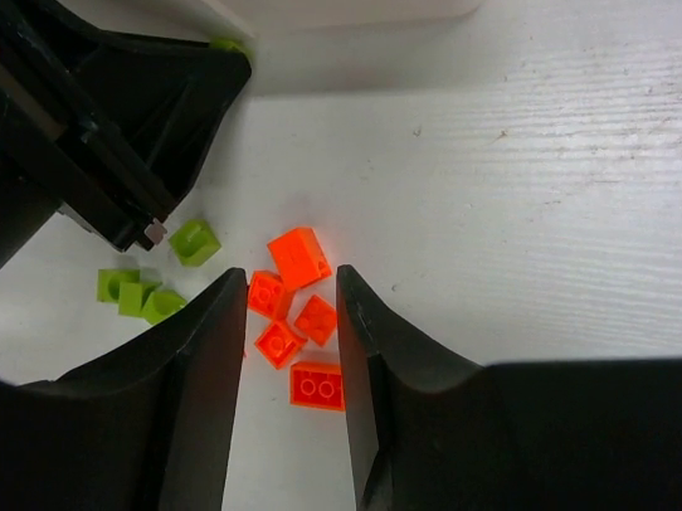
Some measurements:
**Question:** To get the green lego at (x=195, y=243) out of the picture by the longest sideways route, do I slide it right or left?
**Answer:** right

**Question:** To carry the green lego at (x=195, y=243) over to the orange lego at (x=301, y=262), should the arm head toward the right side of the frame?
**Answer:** yes

